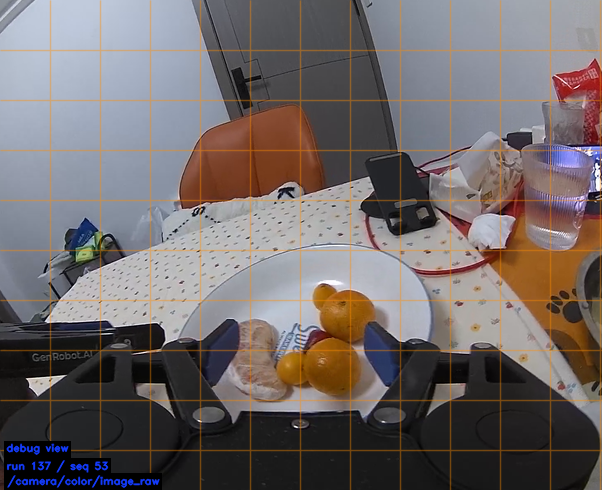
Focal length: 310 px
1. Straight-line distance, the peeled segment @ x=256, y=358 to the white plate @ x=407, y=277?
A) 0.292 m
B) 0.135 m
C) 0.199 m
B) 0.135 m
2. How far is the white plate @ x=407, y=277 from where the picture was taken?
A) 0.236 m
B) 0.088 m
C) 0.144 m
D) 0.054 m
A) 0.236 m
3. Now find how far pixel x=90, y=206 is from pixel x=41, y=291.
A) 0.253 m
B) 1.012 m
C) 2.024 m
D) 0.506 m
B) 1.012 m
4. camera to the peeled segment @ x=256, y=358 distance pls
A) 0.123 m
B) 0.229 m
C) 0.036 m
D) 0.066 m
B) 0.229 m
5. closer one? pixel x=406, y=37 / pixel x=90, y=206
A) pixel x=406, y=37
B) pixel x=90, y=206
A) pixel x=406, y=37
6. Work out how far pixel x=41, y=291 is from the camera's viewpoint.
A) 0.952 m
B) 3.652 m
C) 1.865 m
C) 1.865 m
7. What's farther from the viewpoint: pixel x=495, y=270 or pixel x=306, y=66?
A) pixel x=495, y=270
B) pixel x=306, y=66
B) pixel x=306, y=66
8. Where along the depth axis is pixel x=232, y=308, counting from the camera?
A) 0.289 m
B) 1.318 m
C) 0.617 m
A) 0.289 m
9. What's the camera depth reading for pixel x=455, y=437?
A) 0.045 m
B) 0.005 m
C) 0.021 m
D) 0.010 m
A) 0.045 m
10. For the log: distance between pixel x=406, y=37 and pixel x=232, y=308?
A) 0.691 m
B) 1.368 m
B) 1.368 m
